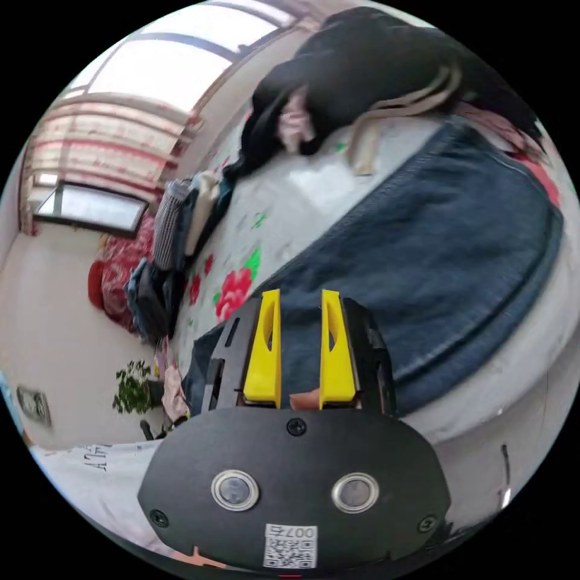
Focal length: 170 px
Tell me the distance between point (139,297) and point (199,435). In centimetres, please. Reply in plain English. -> ~102.9 cm
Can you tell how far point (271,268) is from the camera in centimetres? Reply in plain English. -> That's 37.3 cm.
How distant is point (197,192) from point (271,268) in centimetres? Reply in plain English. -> About 53.4 cm apart.
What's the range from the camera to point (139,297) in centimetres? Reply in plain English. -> Estimated at 69.6 cm.
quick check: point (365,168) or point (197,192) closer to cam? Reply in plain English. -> That would be point (365,168).
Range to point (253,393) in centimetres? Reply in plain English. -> Looks like 6.1 cm.
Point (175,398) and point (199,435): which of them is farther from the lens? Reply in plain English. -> Point (175,398).
